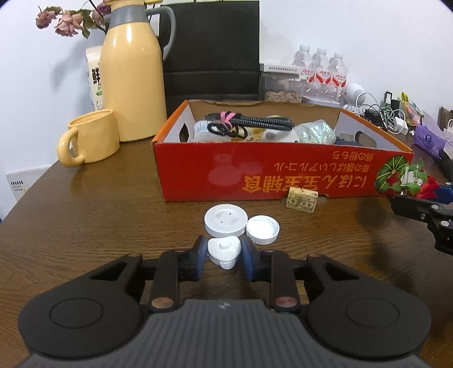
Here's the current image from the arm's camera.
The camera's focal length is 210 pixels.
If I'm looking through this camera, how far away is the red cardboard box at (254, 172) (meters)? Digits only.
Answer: 0.208
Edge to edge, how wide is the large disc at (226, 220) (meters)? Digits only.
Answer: 0.040
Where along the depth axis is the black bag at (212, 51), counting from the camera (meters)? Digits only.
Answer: 0.445
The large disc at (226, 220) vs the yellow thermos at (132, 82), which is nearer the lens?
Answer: large disc
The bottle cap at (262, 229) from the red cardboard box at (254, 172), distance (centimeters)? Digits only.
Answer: 5.8
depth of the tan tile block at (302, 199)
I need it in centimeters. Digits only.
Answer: 20.8
